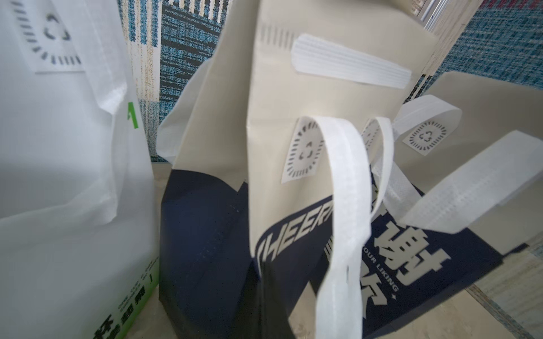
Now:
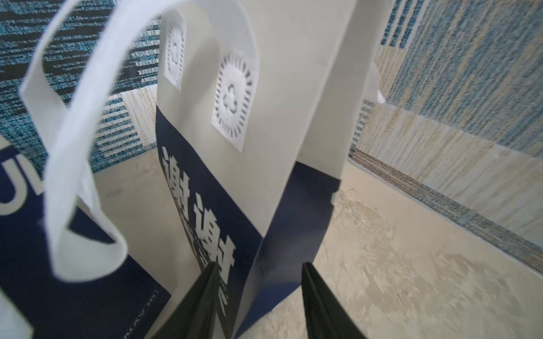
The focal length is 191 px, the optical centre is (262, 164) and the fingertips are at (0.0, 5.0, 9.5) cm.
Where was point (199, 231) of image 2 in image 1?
[382, 241]
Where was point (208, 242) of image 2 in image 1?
[396, 250]
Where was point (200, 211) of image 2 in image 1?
[398, 227]
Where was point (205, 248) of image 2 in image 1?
[384, 255]
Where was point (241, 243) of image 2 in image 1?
[462, 256]
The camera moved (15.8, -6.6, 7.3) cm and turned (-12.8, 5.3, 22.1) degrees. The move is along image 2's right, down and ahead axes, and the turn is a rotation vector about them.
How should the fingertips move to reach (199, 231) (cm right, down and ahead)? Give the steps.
Match in image 1: (382, 241)
Lens distortion: small
Corrected for the turn = (382, 241) rotated by (12.8, -5.3, -22.1) degrees = (366, 151)
Shift in x = 366 - 199 = 167 px
Pixels from centre = 366 - 262 = 104 px
Depth = (focal length * move right - pixels from centre * move ahead) / shift = (191 * 15.8 - 104 * 7.3) / 167 = (3017.8 - 759.2) / 167 = 2258.6 / 167 = 13.5 cm
Right of the camera ≈ -4.5 cm
Down from the camera ≈ 4.5 cm
Offset = (right, down, depth) - fingertips = (-4.5, 4.5, 13.5) - (0.0, 5.0, 9.5) = (-4.5, -0.5, 4.0) cm
Between the fingers? no
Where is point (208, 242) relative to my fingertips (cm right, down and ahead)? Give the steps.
Match in image 1: (396, 250)
Lens distortion: small
Corrected for the turn = (396, 250) rotated by (12.8, -5.3, -22.1) degrees = (379, 154)
Shift in x = 379 - 208 = 171 px
Pixels from centre = 379 - 262 = 117 px
Depth = (focal length * move right - pixels from centre * move ahead) / shift = (191 * 15.8 - 117 * 7.3) / 171 = (3017.8 - 854.1) / 171 = 2163.7 / 171 = 12.7 cm
Right of the camera ≈ -3.6 cm
Down from the camera ≈ 4.9 cm
Offset = (right, down, depth) - fingertips = (-3.6, 4.9, 12.7) - (0.0, 5.0, 9.5) = (-3.6, -0.1, 3.2) cm
Between the fingers? no
